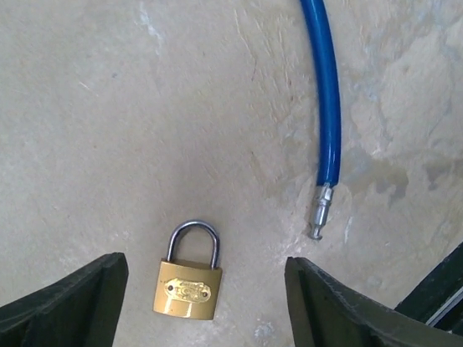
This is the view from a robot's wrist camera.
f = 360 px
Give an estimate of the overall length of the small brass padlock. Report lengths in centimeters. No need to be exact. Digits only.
6

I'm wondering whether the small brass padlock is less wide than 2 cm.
No.

